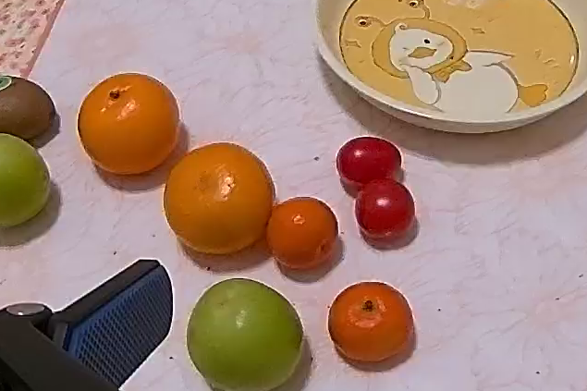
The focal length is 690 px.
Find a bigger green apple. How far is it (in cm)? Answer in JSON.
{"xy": [243, 335], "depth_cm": 28.2}
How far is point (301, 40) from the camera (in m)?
0.469
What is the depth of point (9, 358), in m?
0.074
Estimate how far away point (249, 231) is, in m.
0.339
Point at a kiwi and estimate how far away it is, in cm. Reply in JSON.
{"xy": [6, 109], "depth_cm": 38.0}
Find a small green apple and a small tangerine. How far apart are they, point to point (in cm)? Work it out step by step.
Small green apple: pixel (3, 179), depth ≈ 33.6 cm
Small tangerine: pixel (303, 232), depth ≈ 33.6 cm
Offset across the image ≈ 17.1 cm
Depth offset = 33.6 - 33.6 = 0.0 cm
Total distance = √(offset across the image² + depth offset²) = √(17.1² + 0.0²) = 17.1 cm
